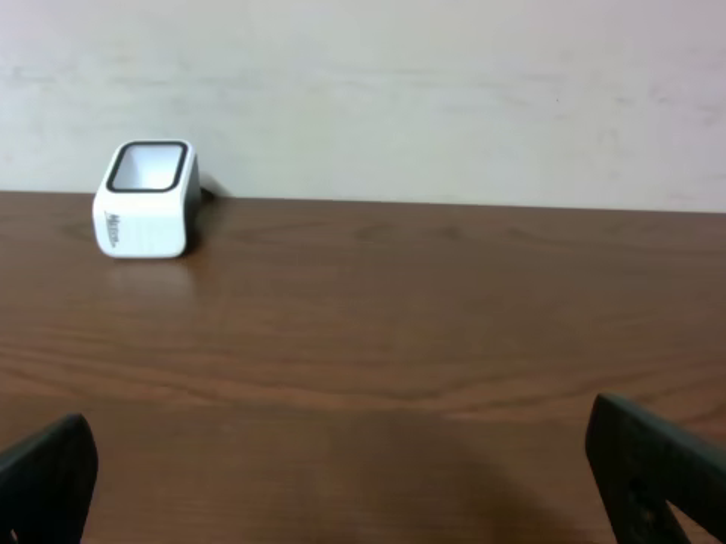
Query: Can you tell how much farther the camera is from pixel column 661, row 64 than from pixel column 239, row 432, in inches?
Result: 9.2 inches.
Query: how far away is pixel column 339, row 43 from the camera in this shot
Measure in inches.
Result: 20.5 inches.
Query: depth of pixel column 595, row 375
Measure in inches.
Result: 14.1 inches.
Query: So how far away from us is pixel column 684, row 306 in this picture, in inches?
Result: 17.3 inches.
